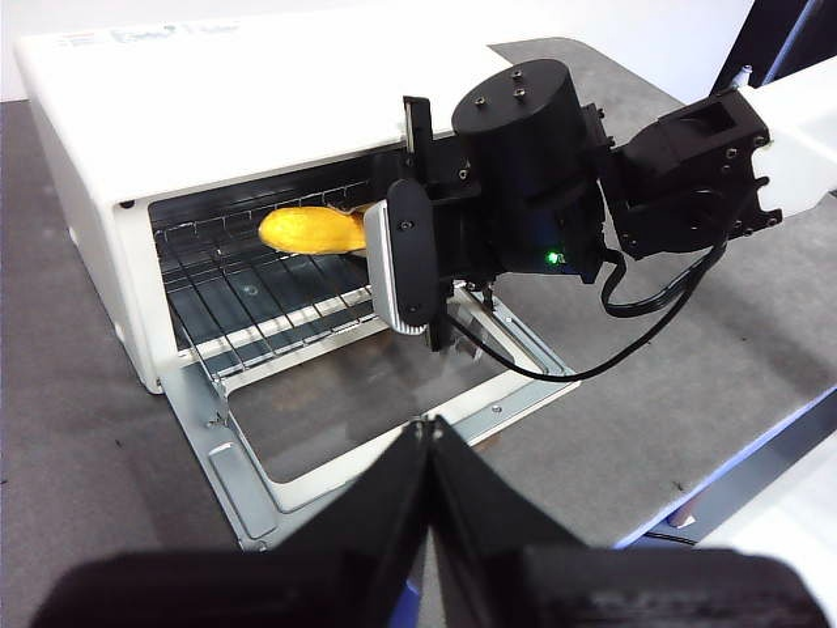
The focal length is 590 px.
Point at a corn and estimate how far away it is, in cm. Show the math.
Location: (311, 230)
Endpoints: (311, 206), (311, 254)
Size in pixels = 254 - 206 = 48 px
Physical size ≈ 3.1 cm
Depth = focal length * physical size / size in pixels = 590 * 3.1 / 48 = 38.1 cm
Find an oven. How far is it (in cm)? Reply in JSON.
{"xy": [262, 92], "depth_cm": 40.7}
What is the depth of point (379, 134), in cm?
39.4
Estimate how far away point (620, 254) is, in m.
0.345
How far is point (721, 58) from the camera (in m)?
1.546
